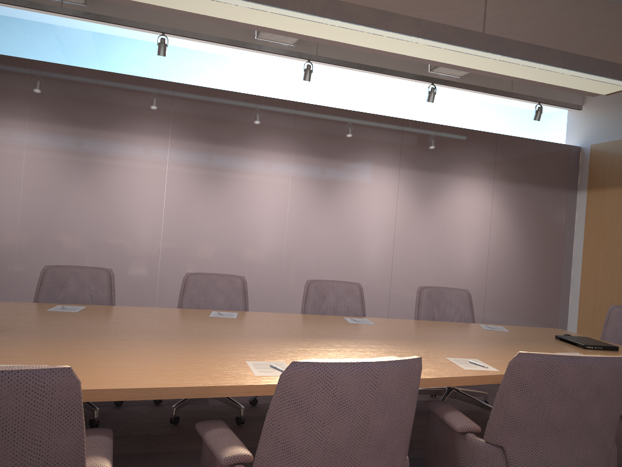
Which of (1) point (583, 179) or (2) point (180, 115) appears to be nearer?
(2) point (180, 115)

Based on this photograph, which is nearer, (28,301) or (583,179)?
(28,301)

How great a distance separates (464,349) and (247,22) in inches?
82.7

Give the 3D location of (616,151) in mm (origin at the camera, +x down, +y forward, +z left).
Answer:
(-1185, 7810, -4426)

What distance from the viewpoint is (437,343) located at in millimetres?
3033

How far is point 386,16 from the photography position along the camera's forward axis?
290 centimetres

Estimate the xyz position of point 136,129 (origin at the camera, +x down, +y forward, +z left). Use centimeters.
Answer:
(-123, 641, 208)

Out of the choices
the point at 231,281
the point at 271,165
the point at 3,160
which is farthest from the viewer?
the point at 271,165

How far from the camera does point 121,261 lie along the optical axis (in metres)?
6.38

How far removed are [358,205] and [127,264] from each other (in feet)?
10.0

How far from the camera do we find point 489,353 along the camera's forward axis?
2.85 metres

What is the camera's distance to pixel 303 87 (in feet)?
24.2

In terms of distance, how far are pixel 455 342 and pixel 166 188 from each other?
444cm

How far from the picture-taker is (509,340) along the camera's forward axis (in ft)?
10.9

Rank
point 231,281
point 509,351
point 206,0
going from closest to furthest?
point 206,0
point 509,351
point 231,281

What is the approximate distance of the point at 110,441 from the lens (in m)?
1.65

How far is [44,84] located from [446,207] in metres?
5.40

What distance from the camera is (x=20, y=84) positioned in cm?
603

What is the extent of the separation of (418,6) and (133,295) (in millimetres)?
4493

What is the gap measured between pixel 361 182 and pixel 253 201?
151cm

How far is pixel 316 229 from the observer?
7.13 metres

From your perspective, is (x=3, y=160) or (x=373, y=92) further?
(x=373, y=92)

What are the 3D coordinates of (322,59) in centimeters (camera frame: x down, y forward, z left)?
(-186, 576, -12)
